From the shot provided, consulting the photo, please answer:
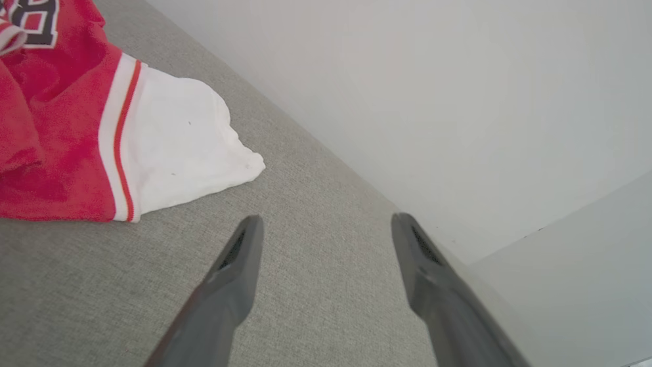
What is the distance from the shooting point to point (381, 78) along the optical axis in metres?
0.518

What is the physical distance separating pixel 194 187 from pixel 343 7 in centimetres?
36.9

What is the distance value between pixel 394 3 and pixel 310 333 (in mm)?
436

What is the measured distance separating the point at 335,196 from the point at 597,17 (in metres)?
0.472

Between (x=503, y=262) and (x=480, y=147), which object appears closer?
(x=480, y=147)

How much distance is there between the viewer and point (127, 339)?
0.154 meters

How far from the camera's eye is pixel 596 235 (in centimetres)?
73.3

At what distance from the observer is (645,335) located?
999mm

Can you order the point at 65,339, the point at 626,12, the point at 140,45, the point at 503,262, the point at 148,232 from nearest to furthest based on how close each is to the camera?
the point at 65,339 → the point at 148,232 → the point at 140,45 → the point at 626,12 → the point at 503,262

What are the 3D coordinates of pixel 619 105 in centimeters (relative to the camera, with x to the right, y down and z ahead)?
(49.7, -13.2, 51.7)

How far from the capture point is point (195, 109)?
24.9cm

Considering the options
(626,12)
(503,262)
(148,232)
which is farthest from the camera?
(503,262)

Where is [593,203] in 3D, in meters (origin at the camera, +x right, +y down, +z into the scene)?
(0.567, 0.044, 0.662)

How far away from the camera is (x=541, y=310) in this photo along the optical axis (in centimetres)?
94.1

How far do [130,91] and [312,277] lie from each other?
17.6 centimetres

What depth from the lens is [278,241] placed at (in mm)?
246

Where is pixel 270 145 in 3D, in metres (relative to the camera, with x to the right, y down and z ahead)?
(-0.054, -0.037, 0.313)

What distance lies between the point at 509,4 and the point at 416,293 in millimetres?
510

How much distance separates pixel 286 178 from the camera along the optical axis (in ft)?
0.982

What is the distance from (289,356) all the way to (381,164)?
466 millimetres

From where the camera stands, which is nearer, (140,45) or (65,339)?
(65,339)

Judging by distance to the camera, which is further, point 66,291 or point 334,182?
point 334,182

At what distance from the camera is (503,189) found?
0.640 m
